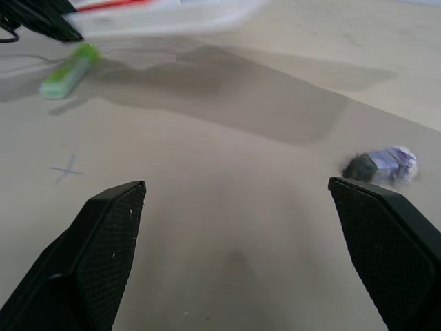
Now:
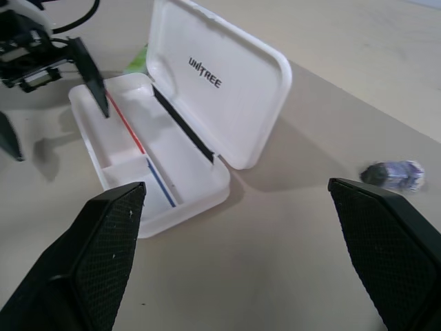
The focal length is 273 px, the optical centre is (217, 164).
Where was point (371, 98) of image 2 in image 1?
[334, 87]
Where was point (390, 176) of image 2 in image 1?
[379, 168]
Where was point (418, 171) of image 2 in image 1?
[409, 157]
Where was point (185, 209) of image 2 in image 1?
hidden
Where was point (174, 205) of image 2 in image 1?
hidden
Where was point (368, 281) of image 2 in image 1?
on the gripper
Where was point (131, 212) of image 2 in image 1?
on the gripper
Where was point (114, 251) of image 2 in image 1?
on the gripper
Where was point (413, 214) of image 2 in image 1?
on the gripper
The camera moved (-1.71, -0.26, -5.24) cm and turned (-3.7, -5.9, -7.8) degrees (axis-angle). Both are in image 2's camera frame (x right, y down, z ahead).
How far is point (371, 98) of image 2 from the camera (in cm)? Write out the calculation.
Match in image 1: (334, 87)
Lens distortion: small
Corrected for the turn = (334, 87) rotated by (3.7, 5.9, 7.8) degrees = (383, 83)
Shift in y = 83 - 98 = -15 px
Pixels from centre = 83 - 164 = -81 px
Depth = (focal length * move down - pixels from centre * move ahead) / shift = (273 * (-0.26) - (-81) * (-5.24)) / (-15) = (-70.98 - 424.44) / (-15) = -495.42 / (-15) = 33.0 cm
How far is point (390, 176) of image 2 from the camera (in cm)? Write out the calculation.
Match in image 1: (379, 168)
Lens distortion: small
Corrected for the turn = (379, 168) rotated by (3.7, 5.9, 7.8) degrees = (418, 176)
Shift in x = 418 - 390 = 28 px
Pixels from centre = 418 - 217 = 201 px
Depth = (focal length * move right - pixels from centre * move ahead) / shift = (273 * (-1.71) - 201 * (-5.24)) / 28 = (-466.83 - (-1053.24)) / 28 = 586.41 / 28 = 20.9 cm
